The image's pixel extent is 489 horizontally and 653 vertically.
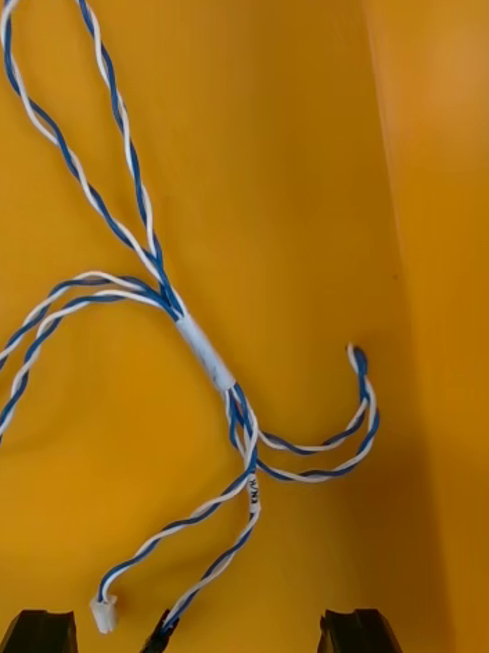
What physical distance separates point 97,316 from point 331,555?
0.278 feet

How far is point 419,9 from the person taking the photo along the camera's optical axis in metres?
0.11

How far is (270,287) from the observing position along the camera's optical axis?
0.13 meters

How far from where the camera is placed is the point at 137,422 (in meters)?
0.13

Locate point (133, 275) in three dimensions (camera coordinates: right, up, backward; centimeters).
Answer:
(-2.4, 1.1, -12.0)

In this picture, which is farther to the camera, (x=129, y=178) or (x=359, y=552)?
(x=359, y=552)

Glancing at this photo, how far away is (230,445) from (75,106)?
82 millimetres

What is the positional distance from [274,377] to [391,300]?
0.106ft

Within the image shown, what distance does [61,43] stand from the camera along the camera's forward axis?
0.364ft

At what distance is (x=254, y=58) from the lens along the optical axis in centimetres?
11.8

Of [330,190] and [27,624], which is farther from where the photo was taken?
[330,190]

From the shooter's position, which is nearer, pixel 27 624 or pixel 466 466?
pixel 27 624

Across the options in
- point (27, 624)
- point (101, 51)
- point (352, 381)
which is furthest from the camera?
point (352, 381)

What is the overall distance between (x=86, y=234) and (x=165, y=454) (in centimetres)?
5.4

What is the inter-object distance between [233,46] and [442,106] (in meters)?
0.04

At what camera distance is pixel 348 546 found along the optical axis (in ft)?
0.46

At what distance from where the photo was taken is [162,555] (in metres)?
0.13

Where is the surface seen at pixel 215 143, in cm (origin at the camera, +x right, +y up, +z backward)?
(-0.6, 3.9, -11.9)

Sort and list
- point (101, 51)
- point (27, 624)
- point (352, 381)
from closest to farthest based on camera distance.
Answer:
point (27, 624) → point (101, 51) → point (352, 381)

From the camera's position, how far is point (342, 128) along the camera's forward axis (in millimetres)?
123

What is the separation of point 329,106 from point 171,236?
0.04 m

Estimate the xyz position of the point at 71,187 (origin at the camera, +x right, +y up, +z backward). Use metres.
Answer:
(-0.037, 0.029, -0.115)

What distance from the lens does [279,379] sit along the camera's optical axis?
129 mm
